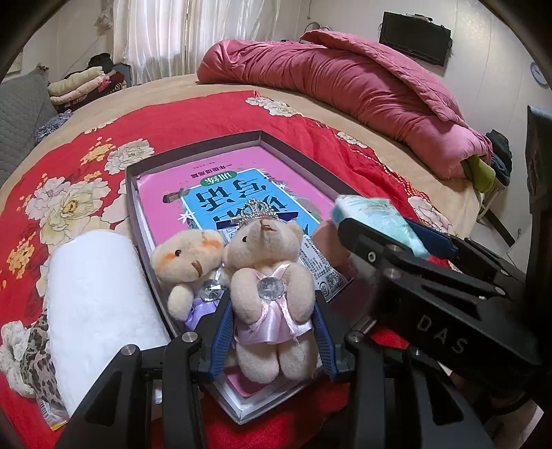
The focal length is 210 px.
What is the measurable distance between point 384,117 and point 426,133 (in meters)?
0.140

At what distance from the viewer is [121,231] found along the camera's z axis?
7.58 inches

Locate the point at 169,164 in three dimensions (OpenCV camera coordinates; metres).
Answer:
(-0.148, -0.109, 0.261)

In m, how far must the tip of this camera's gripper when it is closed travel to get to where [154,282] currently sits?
0.085

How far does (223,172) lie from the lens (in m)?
0.274

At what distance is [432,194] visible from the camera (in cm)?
33.3

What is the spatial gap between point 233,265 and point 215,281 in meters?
0.017

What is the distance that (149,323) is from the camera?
9.5 cm

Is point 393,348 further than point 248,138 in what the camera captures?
No

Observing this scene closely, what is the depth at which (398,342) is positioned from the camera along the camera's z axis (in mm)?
151

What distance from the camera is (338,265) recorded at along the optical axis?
0.150 meters

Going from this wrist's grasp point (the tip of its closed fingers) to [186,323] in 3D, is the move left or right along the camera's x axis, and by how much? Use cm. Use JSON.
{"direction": "left", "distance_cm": 5.4}

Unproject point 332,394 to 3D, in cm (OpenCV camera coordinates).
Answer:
(4.3, 11.2, 12.1)

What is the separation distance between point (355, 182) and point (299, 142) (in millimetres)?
135

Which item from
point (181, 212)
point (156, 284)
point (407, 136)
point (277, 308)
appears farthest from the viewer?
point (407, 136)

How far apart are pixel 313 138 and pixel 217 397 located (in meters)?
0.424

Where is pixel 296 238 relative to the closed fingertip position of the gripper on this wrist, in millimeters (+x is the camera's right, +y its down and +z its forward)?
(15, -37, 1)

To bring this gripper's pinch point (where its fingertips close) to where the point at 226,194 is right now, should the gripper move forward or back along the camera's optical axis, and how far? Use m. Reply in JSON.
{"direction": "forward", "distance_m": 0.113}

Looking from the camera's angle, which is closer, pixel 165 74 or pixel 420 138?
pixel 420 138

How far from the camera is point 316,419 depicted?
11.1 cm

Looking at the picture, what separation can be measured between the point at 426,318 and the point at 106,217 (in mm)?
307

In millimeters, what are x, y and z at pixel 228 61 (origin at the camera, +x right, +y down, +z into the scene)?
(-213, -847, 711)

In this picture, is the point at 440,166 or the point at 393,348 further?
the point at 440,166

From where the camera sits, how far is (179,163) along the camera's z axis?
10.62 inches

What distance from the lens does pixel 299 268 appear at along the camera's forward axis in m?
0.120

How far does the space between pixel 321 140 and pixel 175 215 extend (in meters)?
0.304

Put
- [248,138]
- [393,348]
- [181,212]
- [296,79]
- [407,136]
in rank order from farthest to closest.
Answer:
[296,79] → [407,136] → [248,138] → [181,212] → [393,348]
